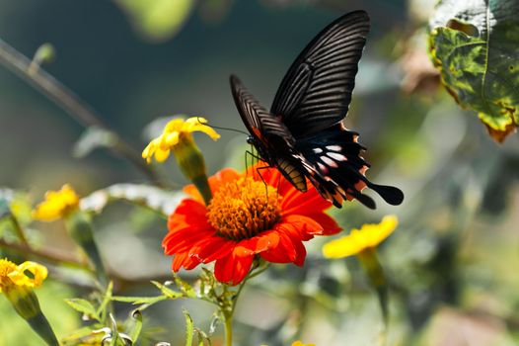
**Question:** Please give distance of the black butterfly at (316,118) from the orange flower at (245,223). (Unit: inches) Roughly is fine.
**Answer:** 2

**Question:** Depth estimate for the black butterfly at (316,118), please. (Unit: inches) Roughly is fine.
**Answer:** 17

